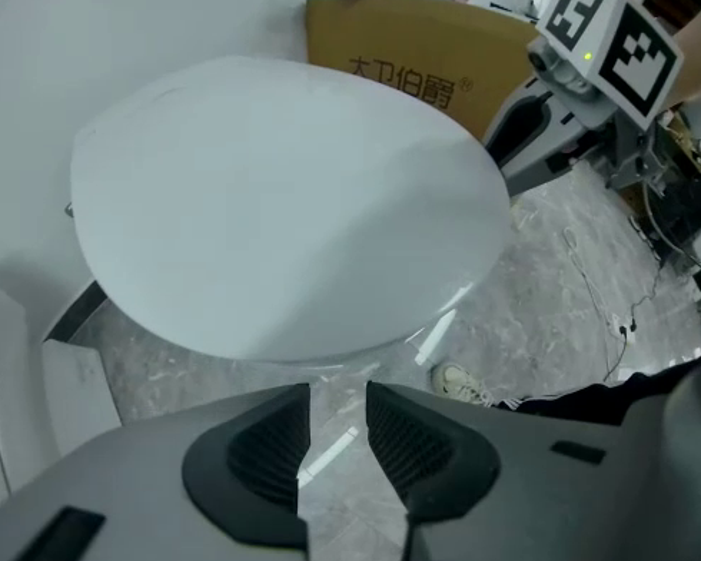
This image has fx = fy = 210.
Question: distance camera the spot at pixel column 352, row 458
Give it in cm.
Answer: 41.3 centimeters.

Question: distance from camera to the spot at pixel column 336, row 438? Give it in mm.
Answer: 432 millimeters.

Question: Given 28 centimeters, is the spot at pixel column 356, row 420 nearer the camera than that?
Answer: No.

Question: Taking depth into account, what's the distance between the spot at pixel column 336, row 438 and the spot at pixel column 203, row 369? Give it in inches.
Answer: 15.0 inches.

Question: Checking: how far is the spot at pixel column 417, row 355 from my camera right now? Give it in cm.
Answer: 53.5 centimeters.

